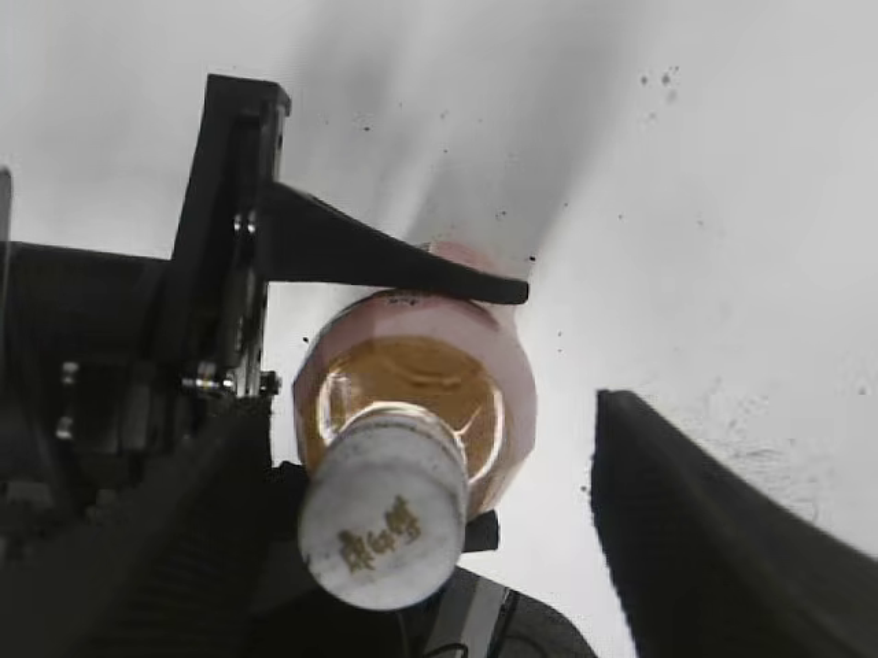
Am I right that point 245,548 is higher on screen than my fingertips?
no
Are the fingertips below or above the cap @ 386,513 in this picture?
above
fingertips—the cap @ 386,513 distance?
15 mm
